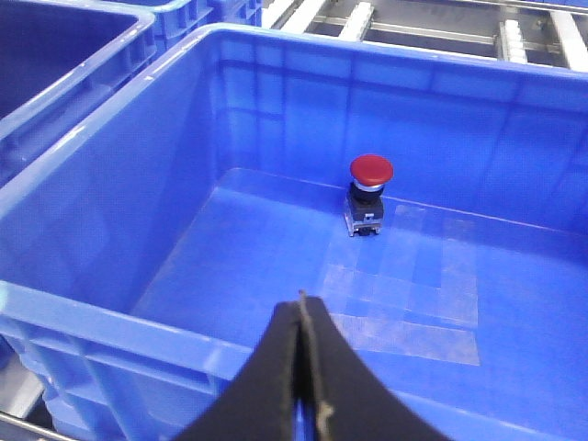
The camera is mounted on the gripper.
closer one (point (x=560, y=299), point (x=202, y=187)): Point (x=560, y=299)
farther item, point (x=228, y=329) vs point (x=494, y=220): Point (x=494, y=220)
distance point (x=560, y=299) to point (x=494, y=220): 9.1cm
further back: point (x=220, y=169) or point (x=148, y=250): Point (x=220, y=169)
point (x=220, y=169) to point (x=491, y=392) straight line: 31.5cm
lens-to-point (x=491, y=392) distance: 32.3cm
